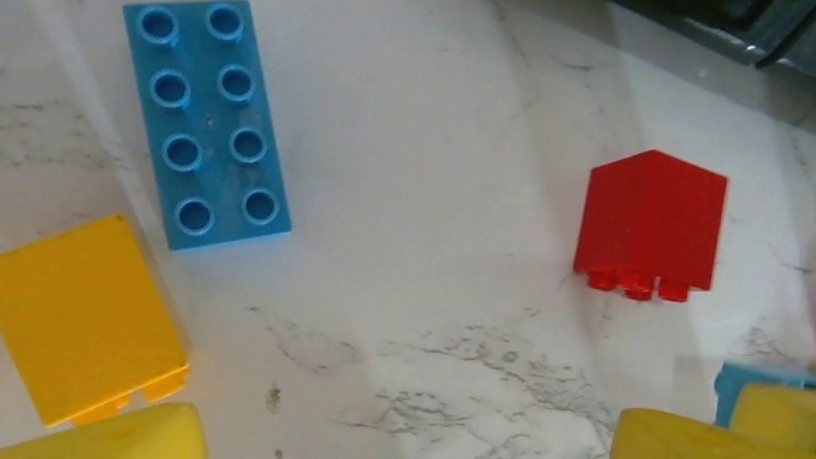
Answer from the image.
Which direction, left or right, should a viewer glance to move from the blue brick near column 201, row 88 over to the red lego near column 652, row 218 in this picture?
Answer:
right
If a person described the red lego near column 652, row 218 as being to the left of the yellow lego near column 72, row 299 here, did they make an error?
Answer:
yes
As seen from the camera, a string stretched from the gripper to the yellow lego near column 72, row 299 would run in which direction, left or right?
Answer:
left
